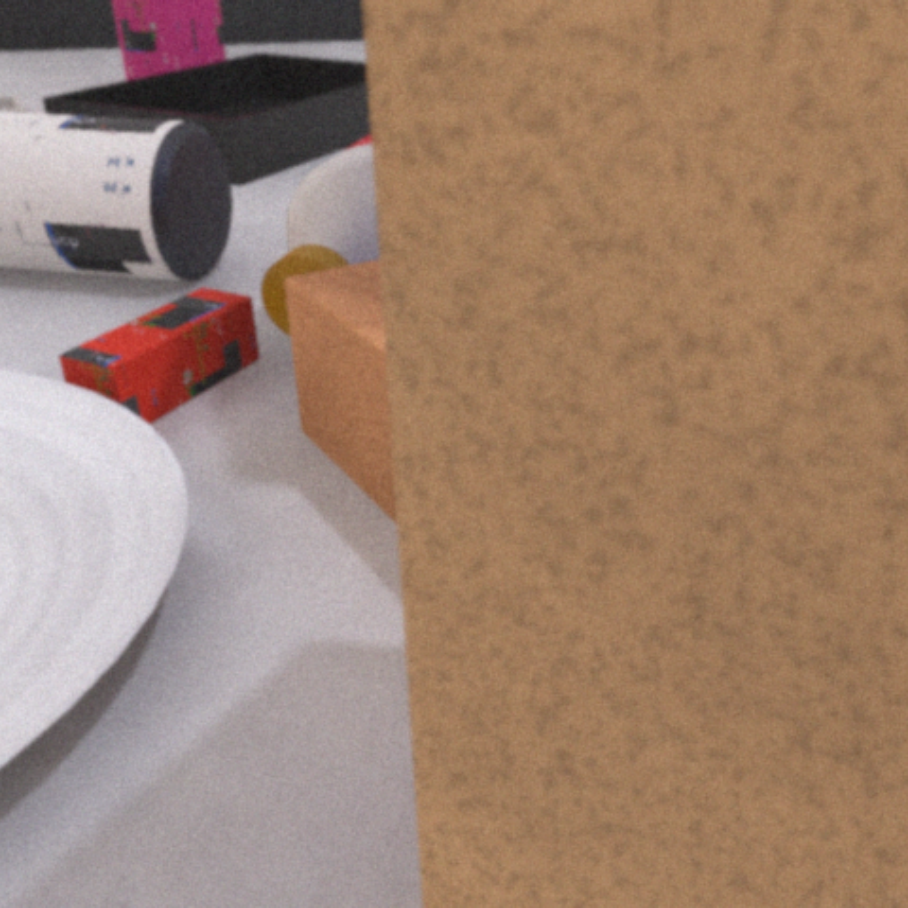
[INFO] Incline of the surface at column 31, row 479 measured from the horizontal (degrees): 17
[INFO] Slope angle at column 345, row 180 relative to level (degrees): 27
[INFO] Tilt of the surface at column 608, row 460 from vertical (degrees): 0
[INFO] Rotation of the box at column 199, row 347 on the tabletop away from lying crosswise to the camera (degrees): 62
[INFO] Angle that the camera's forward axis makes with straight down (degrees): 61
